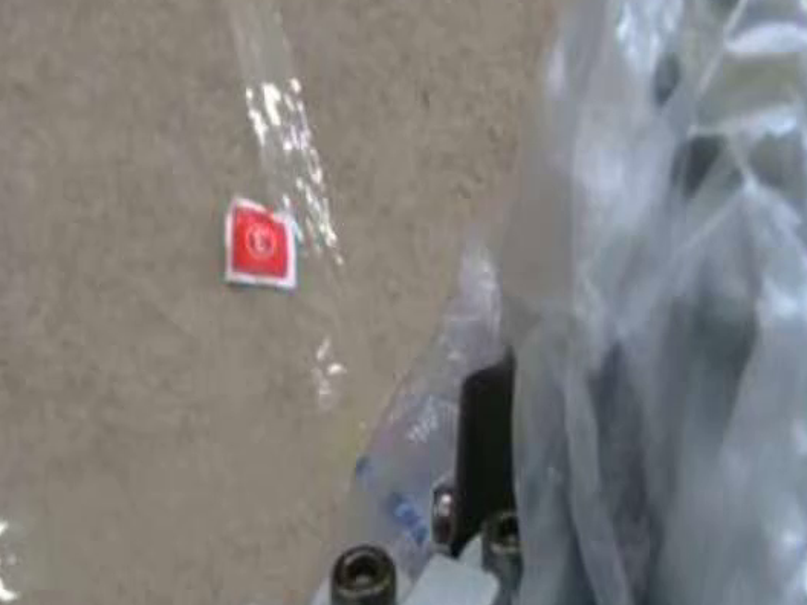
To grasp the red square wrapper, the gripper must open about 4.7 cm.
The range from the camera to the red square wrapper is 52.4 cm.
